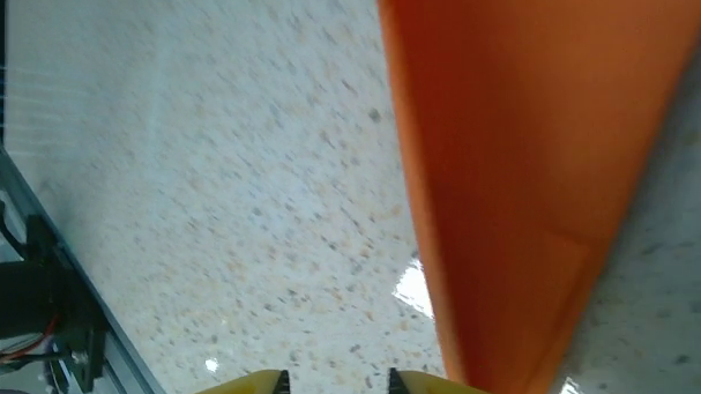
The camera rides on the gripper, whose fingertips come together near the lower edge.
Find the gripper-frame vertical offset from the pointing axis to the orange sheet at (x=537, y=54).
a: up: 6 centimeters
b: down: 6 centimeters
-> a
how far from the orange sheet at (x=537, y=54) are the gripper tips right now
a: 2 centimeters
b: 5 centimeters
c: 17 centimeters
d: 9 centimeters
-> d
